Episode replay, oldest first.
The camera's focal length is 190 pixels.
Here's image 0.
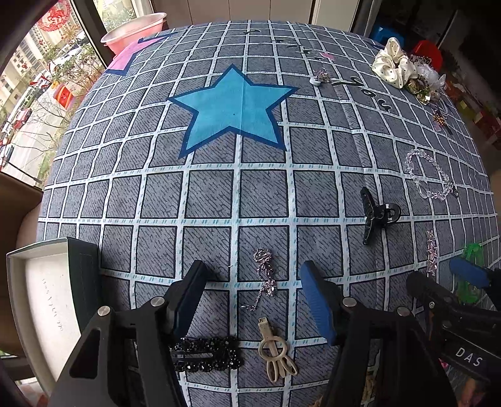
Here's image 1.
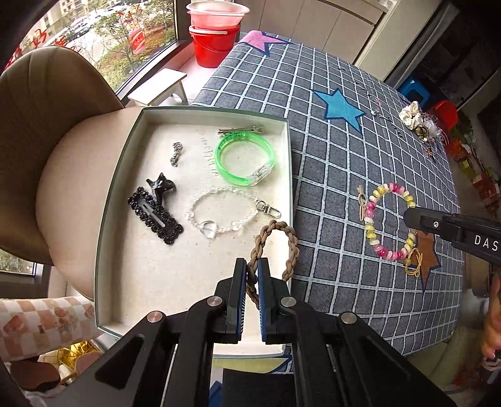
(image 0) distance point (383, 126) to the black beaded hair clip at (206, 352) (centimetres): 26.5
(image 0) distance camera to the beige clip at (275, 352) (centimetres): 10.7
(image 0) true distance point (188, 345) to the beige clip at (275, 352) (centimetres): 6.0
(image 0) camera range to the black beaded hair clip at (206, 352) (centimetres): 10.7
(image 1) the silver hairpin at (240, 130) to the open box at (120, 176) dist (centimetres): 17.0
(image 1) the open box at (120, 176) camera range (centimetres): 19.6
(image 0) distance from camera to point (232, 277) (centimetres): 12.3
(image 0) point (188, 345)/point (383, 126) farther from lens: point (383, 126)
